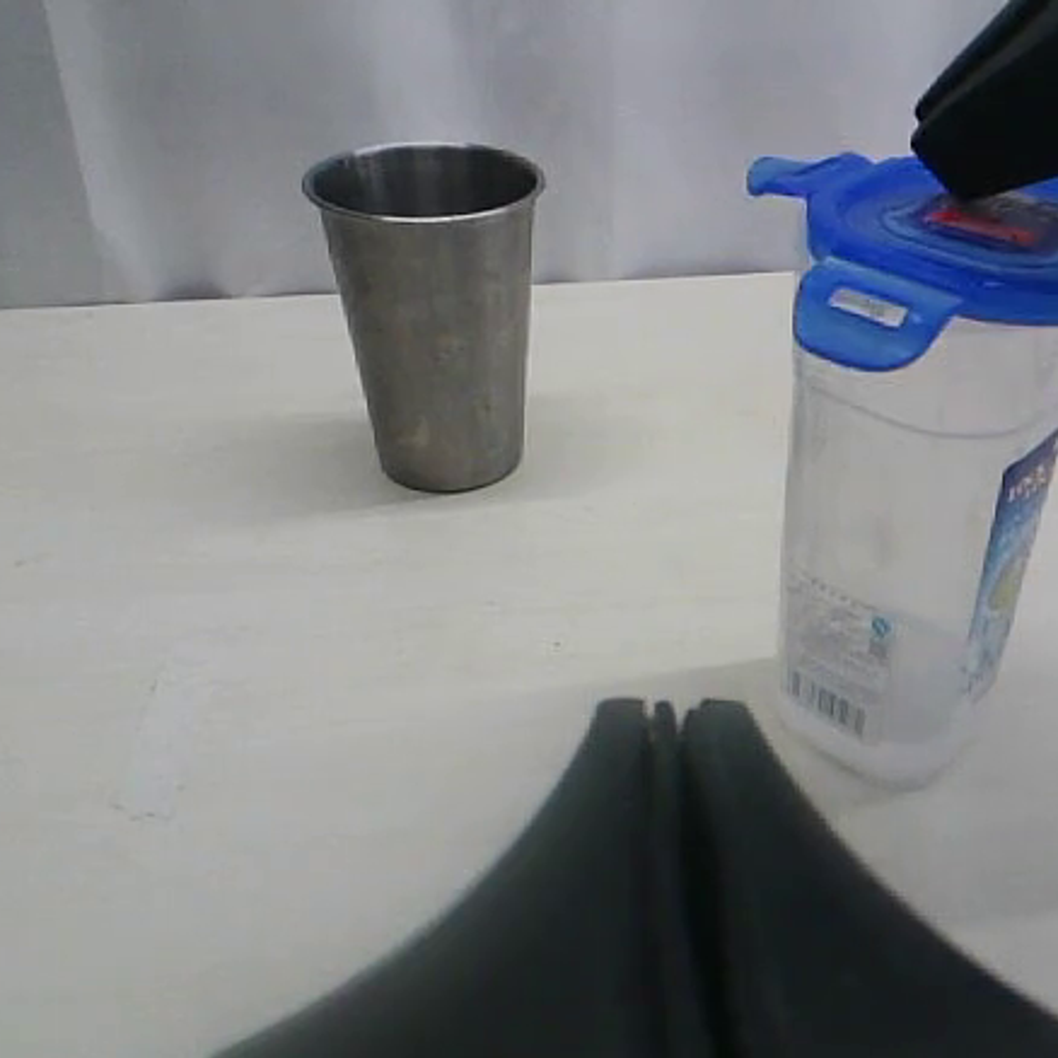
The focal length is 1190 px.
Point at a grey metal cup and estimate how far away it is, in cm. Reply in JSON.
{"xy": [431, 223], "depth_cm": 42.5}
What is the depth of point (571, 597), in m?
0.45
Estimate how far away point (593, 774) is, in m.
0.10
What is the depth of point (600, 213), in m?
0.68
